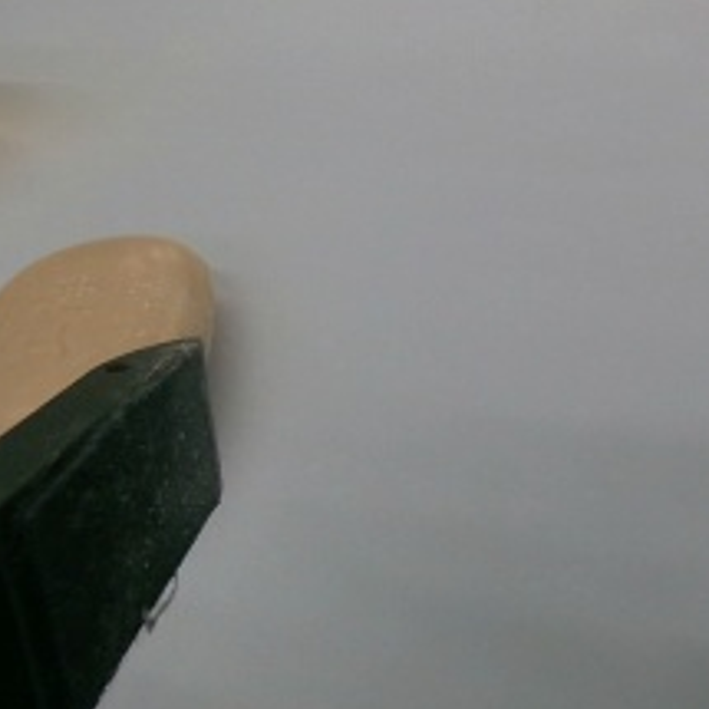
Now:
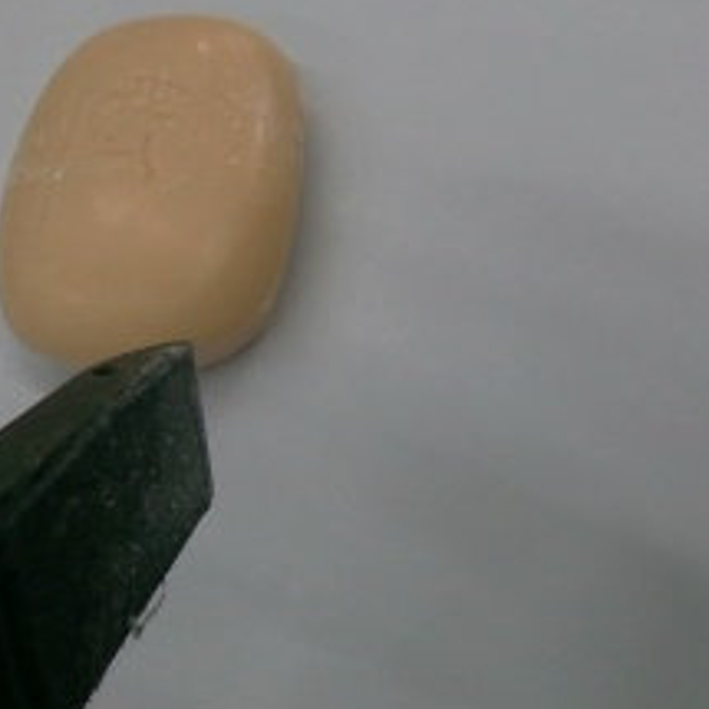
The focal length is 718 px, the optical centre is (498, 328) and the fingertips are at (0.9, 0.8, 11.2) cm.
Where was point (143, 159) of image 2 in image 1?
[58, 343]
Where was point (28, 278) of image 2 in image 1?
out of view
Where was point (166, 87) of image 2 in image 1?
[85, 287]
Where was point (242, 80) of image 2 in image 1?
[155, 274]
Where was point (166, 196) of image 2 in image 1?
[74, 367]
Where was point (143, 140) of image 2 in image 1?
[60, 328]
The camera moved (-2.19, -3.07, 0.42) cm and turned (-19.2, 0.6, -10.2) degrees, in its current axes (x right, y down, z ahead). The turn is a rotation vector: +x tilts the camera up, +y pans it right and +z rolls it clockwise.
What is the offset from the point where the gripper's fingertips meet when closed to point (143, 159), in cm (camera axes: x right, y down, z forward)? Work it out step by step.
In image 1: (58, 343)
Lens distortion: small
Corrected for the turn = (58, 343) rotated by (19.2, -0.6, 10.2) degrees = (43, 7)
Shift in y = 7 - 159 = -152 px
Pixels from centre = 7 - 328 = -321 px
Depth = (focal length * move down - pixels from centre * move ahead) / shift = (718 * (-3.07) - (-321) * 0.42) / (-152) = (-2204.26 - (-134.82)) / (-152) = -2069.44 / (-152) = 13.6 cm
Right of the camera = (x - centre x) * depth / focal length = (143 - 498) * 13.6 / 718 = -6.7 cm
Down from the camera = (y - centre y) * depth / focal length = (159 - 328) * 13.6 / 718 = -3.2 cm
Offset = (right, down, depth) - fingertips = (-6.7, -3.2, 13.6) - (0.9, 0.8, 11.2) = (-7.6, -4.0, 2.4) cm
Would the fingertips close on that exact spot? no
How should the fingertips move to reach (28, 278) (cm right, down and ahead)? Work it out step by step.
In image 1: out of view, so can't triangulate
Depth by eye: about 12.9 cm
Right of the camera = (x - centre x) * depth / focal length = (28 - 498) * 12.9 / 718 = -8.4 cm
Down from the camera = (y - centre y) * depth / focal length = (278 - 328) * 12.9 / 718 = -0.9 cm
Offset = (right, down, depth) - fingertips = (-8.4, -0.9, 12.9) - (0.9, 0.8, 11.2) = (-9.3, -1.7, 1.7) cm
Would the fingertips close on that exact spot? no
